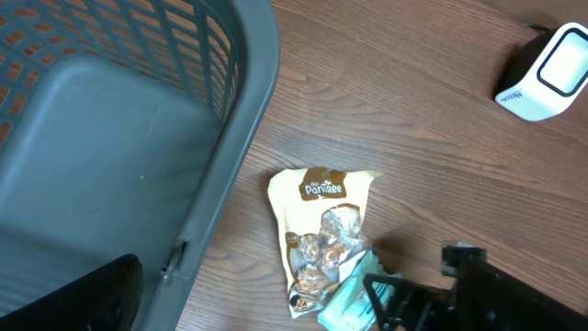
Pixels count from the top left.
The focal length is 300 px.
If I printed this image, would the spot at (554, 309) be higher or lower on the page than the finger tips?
Lower.
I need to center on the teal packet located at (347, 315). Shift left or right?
Right.
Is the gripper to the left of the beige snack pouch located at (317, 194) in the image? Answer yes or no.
Yes.
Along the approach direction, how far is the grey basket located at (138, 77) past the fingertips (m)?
~0.328 meters.
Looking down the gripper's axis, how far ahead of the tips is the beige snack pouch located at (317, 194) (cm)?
~27.3 centimeters.
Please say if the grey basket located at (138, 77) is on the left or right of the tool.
Left.
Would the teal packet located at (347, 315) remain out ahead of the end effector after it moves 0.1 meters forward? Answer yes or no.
Yes.
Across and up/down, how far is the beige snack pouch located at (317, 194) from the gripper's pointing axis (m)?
Right by 0.029 meters, then down by 0.138 meters.
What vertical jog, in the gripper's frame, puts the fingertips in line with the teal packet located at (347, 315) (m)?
Down by 0.294 meters.
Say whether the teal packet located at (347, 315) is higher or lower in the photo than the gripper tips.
Lower.
